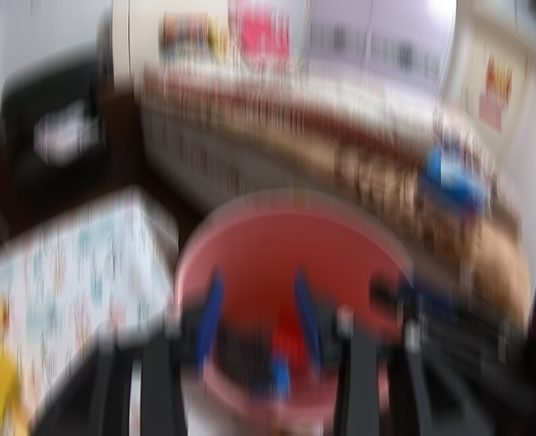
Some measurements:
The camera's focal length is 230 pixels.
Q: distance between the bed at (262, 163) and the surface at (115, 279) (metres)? That's roughly 0.438 m.
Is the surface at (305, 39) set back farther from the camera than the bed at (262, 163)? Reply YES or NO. YES
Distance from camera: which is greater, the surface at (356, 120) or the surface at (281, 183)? The surface at (281, 183) is farther.
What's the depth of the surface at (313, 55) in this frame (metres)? Around 2.401 m.
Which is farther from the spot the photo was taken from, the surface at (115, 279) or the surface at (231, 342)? The surface at (231, 342) is further.
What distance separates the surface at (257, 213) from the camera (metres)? 0.247 m from the camera.
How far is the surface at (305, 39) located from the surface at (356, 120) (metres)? Just about 2.847 m.
